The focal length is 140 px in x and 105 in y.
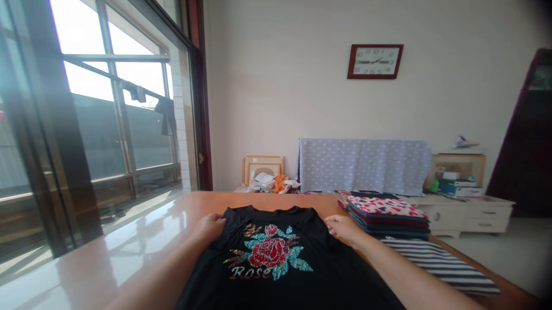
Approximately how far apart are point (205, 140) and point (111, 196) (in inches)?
56.66

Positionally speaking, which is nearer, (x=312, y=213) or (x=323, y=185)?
(x=312, y=213)

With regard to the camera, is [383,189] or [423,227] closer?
[423,227]

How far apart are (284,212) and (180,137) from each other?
56.26 inches

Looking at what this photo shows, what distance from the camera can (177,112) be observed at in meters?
1.37

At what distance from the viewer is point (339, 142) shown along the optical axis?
139.9cm

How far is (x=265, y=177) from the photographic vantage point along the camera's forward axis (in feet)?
5.23

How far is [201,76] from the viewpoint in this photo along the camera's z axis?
1233 mm

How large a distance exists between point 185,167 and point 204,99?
0.93 meters

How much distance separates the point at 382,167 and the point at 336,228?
1.43m

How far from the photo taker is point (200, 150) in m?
1.36

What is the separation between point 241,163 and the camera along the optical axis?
5.576 feet

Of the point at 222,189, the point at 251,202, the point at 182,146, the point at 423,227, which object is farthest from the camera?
the point at 222,189

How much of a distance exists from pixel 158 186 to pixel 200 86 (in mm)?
1503

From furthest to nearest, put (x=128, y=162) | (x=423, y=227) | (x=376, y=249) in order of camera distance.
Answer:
(x=128, y=162)
(x=423, y=227)
(x=376, y=249)

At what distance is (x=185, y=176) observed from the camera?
153.8 centimetres

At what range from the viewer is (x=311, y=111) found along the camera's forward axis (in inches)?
65.91

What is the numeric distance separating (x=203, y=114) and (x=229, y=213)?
123.7cm

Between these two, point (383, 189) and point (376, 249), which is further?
point (383, 189)

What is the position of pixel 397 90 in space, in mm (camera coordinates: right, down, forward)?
(1401, -1061, 1616)

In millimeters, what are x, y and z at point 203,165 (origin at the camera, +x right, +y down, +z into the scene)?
(-779, 97, 1447)

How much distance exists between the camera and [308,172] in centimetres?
144.8

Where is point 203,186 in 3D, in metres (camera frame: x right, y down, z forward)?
(-0.817, 0.405, 1.516)
